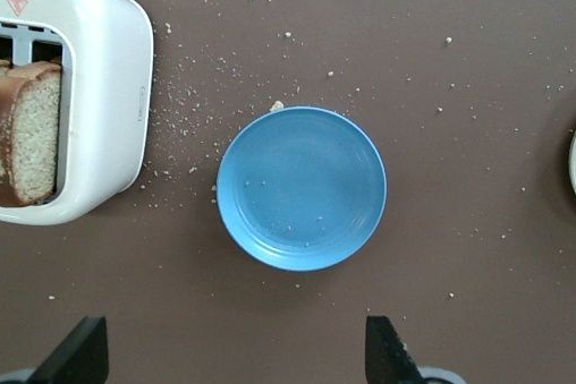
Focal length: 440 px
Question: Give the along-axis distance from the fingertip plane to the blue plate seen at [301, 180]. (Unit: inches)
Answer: That'd be 14.5in.

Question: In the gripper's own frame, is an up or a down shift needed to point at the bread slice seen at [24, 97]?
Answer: Move up.

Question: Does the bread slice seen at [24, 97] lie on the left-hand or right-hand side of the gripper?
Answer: Should be left.

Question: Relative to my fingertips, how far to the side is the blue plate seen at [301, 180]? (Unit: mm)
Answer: 52mm to the right or so.

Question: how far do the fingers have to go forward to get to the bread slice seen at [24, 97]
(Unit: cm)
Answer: 15.2cm ahead.

